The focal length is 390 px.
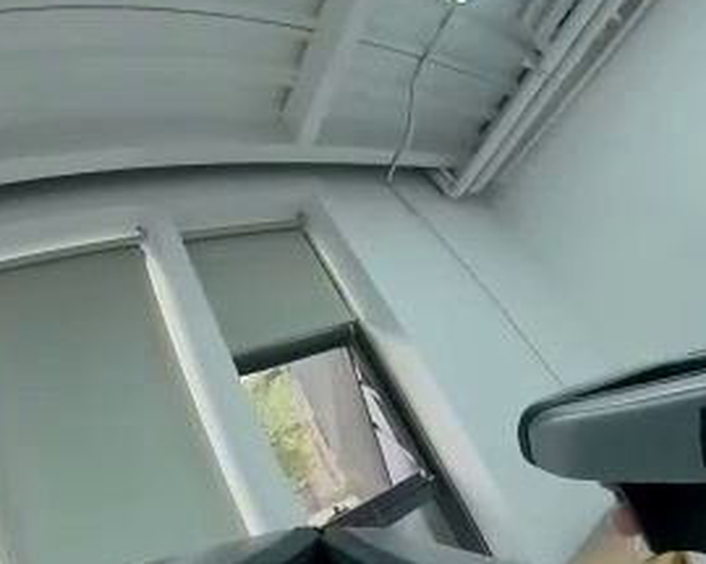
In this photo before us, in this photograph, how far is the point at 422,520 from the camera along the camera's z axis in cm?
152.8

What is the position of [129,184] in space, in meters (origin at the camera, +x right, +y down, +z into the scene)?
(-0.912, -0.430, 1.494)

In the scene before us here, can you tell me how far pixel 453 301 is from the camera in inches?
75.22

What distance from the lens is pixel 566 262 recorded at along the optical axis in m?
2.363

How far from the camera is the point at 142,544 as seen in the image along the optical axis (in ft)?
2.943

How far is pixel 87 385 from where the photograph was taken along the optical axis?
3.649ft

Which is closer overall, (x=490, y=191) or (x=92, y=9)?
(x=92, y=9)

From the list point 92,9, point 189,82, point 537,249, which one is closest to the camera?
point 92,9

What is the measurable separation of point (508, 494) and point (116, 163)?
198.8 cm

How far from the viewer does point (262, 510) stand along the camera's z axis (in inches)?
38.40

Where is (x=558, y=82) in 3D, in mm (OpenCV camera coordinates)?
(1141, -1133, 2036)

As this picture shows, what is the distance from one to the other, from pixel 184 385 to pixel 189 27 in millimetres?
1314

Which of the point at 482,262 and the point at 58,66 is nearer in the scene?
the point at 58,66

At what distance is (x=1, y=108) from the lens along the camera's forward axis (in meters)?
1.072

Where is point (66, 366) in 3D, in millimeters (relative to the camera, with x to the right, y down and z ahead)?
(-964, 264, 1116)

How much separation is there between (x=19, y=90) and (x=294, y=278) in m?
1.344

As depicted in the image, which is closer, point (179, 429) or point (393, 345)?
point (179, 429)

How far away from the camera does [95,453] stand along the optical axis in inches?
39.27

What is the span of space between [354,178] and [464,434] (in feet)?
4.779

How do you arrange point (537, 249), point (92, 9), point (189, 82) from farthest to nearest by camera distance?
1. point (537, 249)
2. point (189, 82)
3. point (92, 9)

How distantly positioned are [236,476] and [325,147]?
1.531 m

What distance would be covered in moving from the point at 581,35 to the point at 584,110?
45.3 cm

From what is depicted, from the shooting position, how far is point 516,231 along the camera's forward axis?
2.599 metres
